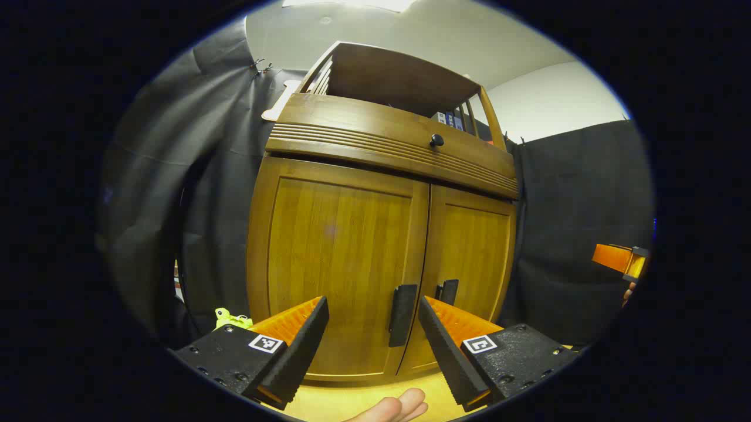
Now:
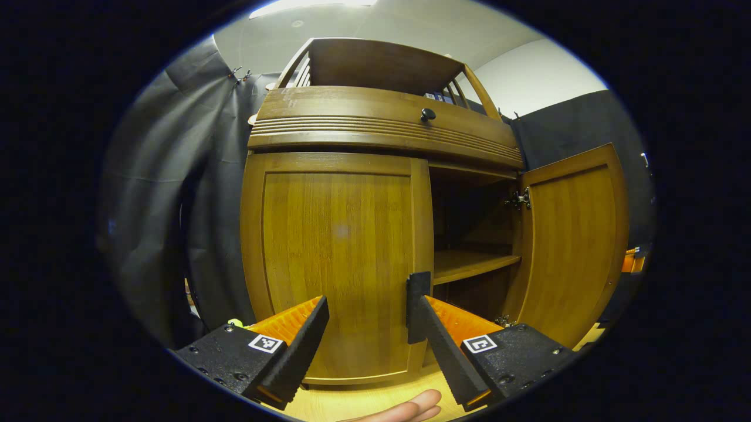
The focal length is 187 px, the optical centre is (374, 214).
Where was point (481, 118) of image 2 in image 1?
[486, 147]
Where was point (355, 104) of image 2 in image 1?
[370, 121]
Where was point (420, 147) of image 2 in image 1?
[424, 172]
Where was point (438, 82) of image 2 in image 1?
[452, 102]
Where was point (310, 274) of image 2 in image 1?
[308, 276]
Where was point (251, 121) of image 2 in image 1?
[265, 116]
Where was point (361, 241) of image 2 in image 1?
[359, 251]
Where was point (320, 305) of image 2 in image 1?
[320, 306]
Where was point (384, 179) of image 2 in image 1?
[388, 198]
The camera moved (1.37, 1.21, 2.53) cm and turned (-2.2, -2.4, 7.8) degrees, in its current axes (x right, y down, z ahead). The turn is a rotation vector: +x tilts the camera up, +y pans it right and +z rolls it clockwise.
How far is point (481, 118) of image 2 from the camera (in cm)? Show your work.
Same point in image 1: (486, 147)
Lens distortion: too large to triangulate
Depth by eye ≈ 30.6 cm
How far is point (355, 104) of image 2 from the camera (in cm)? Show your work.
Same point in image 1: (370, 121)
Lens distortion: too large to triangulate
Depth by eye ≈ 24.6 cm
